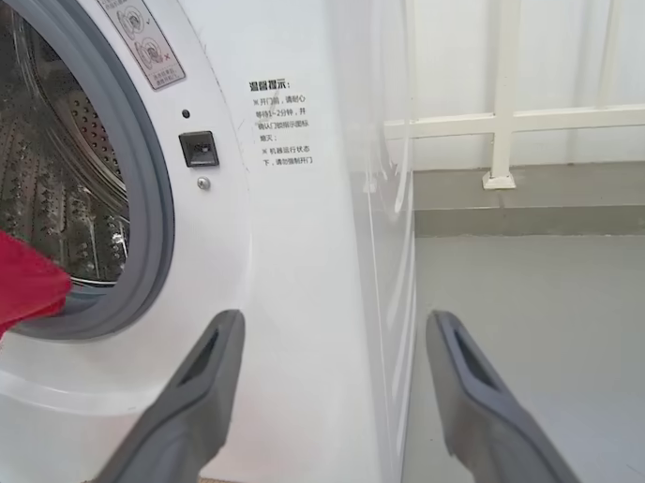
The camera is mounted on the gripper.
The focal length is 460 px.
[INFO] the spot at x=26, y=10–the spot at x=643, y=54 distance (m): 1.257
[INFO] depth order the spot at x=607, y=446 vs the spot at x=643, y=54 - farther: spot at x=643, y=54
[INFO] camera range to the spot at x=239, y=427 (m): 0.407
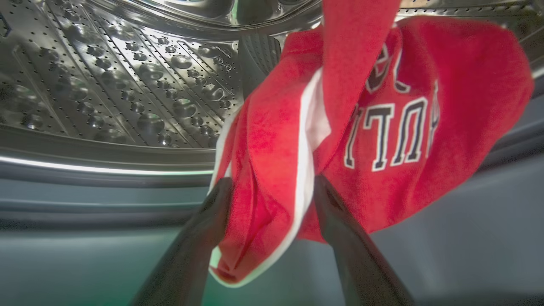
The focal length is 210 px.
[INFO] the spot at x=80, y=156–the spot at x=86, y=186 distance (m): 0.019
[INFO] camera range to the spot at x=66, y=179 (m): 0.108
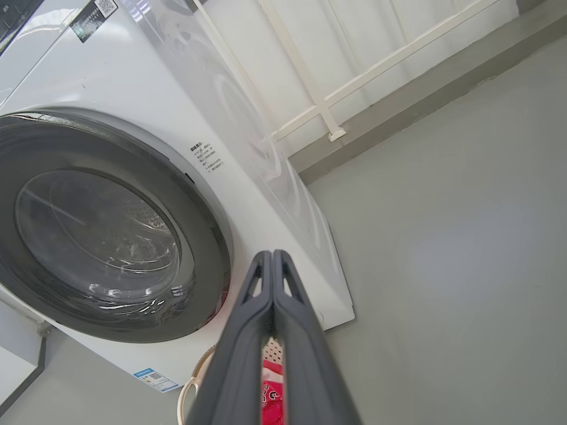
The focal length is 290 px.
[INFO] the spot at x=416, y=407–the spot at x=467, y=18 distance (m): 1.416
[INFO] camera range to the spot at x=426, y=247 (m): 0.738
